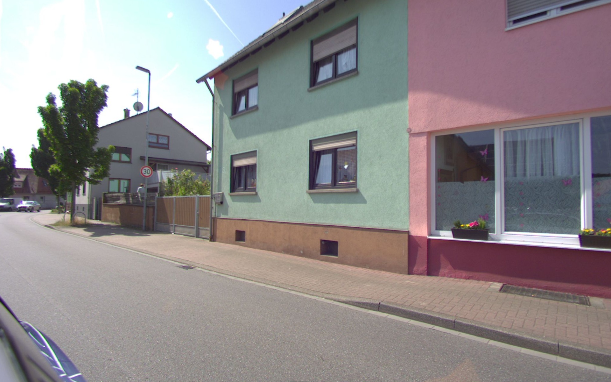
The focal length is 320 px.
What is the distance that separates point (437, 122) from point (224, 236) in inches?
310

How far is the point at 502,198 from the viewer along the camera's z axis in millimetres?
5478

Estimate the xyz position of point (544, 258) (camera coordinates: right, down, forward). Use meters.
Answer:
(3.76, 1.02, 4.89)

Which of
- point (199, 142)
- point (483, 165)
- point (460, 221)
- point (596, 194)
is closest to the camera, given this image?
point (596, 194)

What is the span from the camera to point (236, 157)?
35.9ft

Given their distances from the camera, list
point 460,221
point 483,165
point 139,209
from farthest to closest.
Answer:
point 139,209, point 483,165, point 460,221

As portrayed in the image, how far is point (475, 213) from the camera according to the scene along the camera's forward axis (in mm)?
5714

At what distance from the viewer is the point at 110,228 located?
18.5m

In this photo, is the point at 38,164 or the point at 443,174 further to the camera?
the point at 38,164

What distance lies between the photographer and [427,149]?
6.08 metres

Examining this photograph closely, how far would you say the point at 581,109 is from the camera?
470 centimetres

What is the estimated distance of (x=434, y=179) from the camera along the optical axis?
6.03 meters

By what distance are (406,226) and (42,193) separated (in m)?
77.5

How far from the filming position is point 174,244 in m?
11.4

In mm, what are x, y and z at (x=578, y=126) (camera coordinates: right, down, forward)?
(4304, -956, 4922)

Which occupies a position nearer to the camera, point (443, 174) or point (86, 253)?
point (443, 174)

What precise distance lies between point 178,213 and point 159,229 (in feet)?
7.48

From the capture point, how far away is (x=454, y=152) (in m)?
6.65

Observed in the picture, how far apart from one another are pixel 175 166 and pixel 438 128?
94.9ft

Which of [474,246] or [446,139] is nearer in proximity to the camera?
[474,246]

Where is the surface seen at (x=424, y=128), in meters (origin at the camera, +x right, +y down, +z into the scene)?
(2.38, -1.16, 6.13)

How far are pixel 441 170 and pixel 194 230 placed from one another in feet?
33.3

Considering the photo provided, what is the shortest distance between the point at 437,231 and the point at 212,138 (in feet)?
27.9
